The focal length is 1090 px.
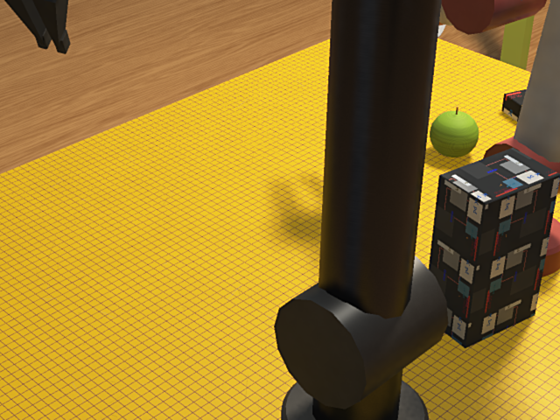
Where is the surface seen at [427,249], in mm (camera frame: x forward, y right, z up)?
(1212, 163, -44)

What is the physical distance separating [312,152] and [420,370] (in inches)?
16.86

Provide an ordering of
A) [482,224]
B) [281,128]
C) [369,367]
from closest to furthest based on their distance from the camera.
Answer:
[369,367] → [482,224] → [281,128]

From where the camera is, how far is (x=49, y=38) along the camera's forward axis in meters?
1.05

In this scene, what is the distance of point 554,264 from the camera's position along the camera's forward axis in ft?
3.82

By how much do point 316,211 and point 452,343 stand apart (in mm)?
269

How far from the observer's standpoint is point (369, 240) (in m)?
0.80

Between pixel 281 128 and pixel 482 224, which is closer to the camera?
pixel 482 224

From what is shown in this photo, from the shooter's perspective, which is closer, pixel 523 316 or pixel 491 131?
pixel 523 316

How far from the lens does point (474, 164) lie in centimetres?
103.8

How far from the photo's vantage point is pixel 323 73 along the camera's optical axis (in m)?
1.59

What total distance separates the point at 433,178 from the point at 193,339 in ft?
1.38

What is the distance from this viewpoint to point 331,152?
78.6cm

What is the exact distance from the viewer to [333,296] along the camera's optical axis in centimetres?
84.3

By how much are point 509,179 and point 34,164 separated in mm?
619

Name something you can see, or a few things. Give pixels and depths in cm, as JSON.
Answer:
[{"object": "box", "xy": [492, 242], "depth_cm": 101.2}]

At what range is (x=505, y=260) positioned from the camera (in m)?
1.04

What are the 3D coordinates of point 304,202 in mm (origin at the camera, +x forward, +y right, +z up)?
(1290, 29, 9)
